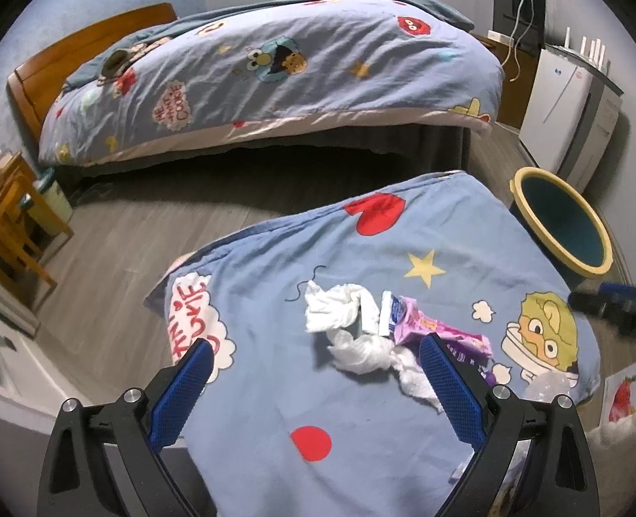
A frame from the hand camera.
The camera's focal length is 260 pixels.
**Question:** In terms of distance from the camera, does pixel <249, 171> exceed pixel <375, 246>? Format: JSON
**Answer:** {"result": true}

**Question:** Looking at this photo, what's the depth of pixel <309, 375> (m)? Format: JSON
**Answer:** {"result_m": 0.235}

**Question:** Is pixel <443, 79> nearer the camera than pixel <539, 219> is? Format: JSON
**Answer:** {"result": true}

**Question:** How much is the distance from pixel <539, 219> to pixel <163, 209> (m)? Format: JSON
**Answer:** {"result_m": 1.095}

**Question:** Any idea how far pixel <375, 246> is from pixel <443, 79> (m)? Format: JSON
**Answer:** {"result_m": 0.346}

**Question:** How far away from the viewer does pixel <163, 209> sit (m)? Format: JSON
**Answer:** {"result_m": 0.770}

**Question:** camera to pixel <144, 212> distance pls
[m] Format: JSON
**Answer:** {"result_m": 0.777}

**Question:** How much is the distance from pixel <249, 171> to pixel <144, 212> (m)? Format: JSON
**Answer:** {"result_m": 0.413}

